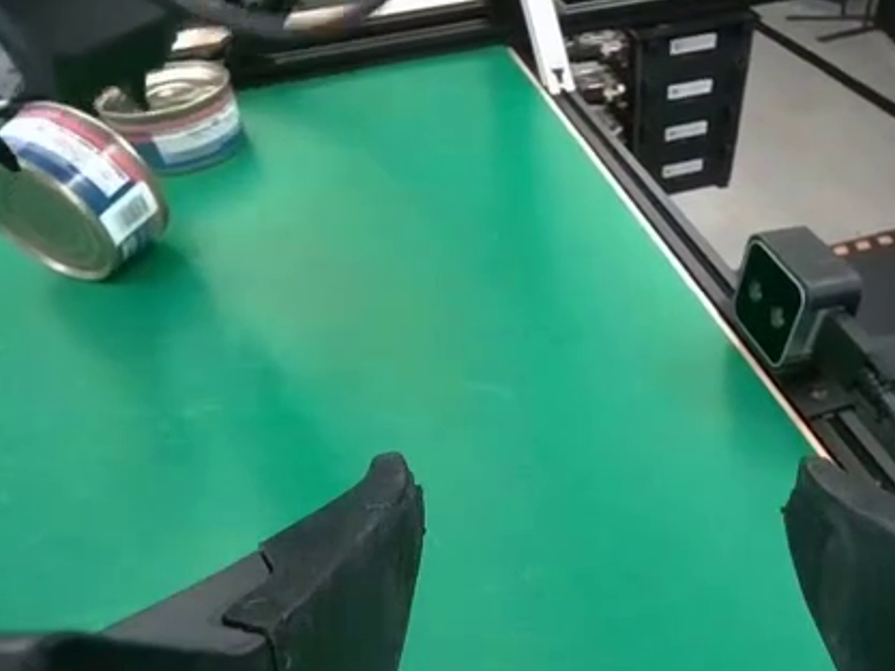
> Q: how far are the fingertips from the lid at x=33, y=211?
38.0 centimeters
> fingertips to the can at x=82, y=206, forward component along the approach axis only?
25.3 centimeters
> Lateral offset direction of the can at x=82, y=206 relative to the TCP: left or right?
left
